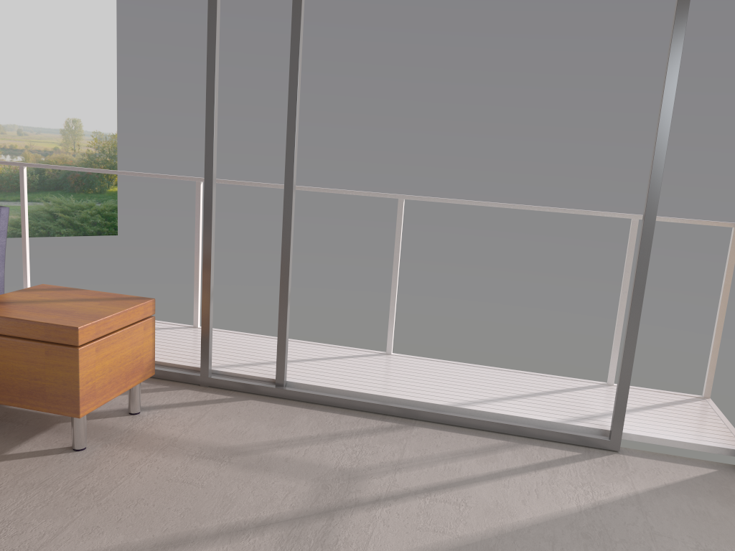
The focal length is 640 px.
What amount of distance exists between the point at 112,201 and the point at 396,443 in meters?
22.3

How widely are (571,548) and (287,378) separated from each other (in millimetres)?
1747

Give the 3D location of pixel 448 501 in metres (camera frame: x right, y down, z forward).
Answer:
(0.32, 0.89, 2.51)

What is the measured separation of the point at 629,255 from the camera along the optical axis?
360 cm

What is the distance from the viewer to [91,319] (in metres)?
2.64

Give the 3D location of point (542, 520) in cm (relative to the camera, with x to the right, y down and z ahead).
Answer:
(67, 93, 242)

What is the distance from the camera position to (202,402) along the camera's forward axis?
3.29m

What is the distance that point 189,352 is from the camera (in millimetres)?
3808

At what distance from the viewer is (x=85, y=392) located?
2608mm

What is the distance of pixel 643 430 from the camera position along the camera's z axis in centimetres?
314

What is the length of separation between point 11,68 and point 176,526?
73.0 ft

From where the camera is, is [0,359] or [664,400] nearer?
[0,359]

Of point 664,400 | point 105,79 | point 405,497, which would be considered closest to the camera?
point 405,497

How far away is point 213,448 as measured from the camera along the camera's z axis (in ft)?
9.21

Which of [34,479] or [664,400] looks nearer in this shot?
[34,479]

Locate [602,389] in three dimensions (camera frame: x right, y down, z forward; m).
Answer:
(1.35, 0.66, 3.67)

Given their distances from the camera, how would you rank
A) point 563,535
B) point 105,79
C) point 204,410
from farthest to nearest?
point 105,79 > point 204,410 > point 563,535

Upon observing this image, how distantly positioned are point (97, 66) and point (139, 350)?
859 inches

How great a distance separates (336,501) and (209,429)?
837mm

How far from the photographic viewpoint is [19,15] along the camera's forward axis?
2010 centimetres

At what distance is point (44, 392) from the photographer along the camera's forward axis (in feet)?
8.57

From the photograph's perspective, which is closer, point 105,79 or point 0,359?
point 0,359

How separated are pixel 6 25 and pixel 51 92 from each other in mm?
2263
